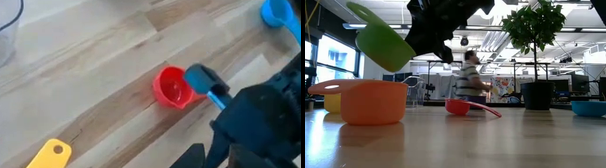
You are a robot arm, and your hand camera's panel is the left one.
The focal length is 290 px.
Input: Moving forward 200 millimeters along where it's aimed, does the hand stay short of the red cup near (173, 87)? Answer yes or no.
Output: Yes.
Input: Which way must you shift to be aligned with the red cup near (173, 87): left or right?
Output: Left.
